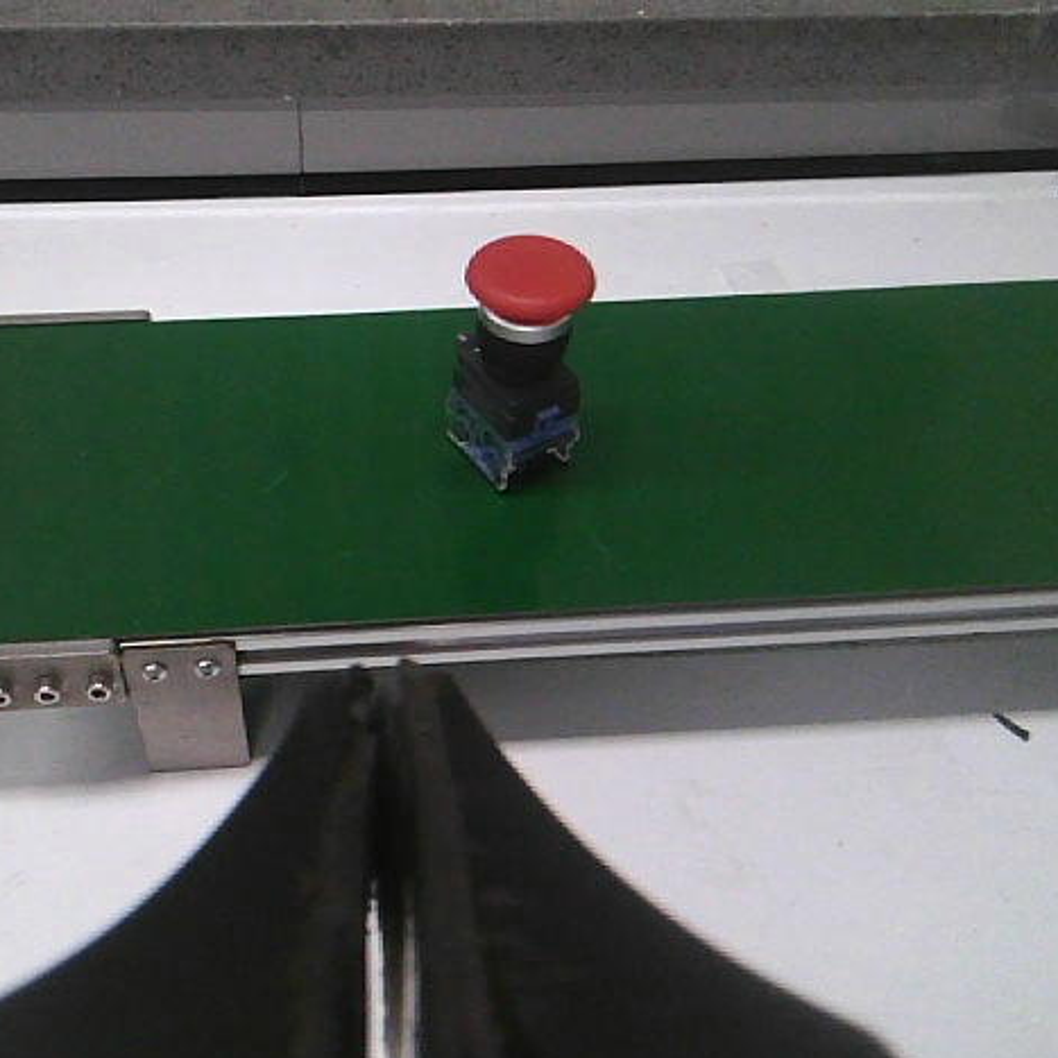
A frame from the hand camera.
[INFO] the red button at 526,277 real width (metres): 0.036
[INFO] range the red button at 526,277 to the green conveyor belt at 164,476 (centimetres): 13.7
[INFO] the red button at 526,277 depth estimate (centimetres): 31.7
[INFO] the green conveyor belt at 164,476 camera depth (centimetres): 36.9
